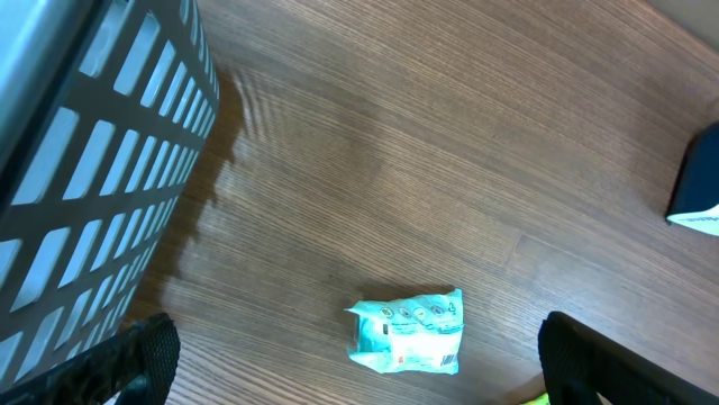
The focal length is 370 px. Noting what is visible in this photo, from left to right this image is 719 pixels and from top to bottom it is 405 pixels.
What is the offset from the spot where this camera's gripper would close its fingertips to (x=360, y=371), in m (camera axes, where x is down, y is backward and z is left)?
(0.128, -0.255, 0.000)

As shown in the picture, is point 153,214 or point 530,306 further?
point 530,306

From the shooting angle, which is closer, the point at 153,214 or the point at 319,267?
the point at 153,214

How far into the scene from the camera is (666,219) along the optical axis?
40.3 centimetres

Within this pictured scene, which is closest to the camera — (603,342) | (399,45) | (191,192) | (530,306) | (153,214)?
(603,342)

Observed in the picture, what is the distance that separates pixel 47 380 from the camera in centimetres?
6.2

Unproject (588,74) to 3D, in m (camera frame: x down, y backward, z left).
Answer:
(-0.135, -0.378, -0.238)

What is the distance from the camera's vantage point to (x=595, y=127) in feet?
1.26

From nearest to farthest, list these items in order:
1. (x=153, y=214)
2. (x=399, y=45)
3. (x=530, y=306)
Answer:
1. (x=153, y=214)
2. (x=399, y=45)
3. (x=530, y=306)

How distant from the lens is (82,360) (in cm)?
6.8

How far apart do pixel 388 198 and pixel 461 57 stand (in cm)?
15.4

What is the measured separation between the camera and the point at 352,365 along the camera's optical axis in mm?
348

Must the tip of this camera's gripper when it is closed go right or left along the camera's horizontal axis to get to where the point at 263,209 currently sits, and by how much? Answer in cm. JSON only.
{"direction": "left", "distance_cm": 8.7}

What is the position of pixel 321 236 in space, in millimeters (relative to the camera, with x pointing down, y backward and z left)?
(30, -338, 36)

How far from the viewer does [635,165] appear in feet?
1.29

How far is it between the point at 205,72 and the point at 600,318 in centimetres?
44.6

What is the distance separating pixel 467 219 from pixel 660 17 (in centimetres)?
30.7

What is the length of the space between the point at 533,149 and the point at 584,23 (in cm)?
14.3

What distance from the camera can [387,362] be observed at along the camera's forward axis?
0.31m

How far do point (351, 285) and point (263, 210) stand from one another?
0.11 meters

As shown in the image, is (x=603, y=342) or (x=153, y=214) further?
(x=153, y=214)

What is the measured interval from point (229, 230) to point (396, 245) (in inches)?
6.04

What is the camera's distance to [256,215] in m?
0.33

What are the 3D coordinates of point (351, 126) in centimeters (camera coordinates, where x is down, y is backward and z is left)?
(-7.1, -33.8, 0.9)

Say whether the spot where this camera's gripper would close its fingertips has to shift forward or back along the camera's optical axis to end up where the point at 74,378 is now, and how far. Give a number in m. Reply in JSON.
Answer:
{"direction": "back", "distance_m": 0.031}

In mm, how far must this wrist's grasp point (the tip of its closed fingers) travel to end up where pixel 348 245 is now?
248

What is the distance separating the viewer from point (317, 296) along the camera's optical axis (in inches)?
13.37
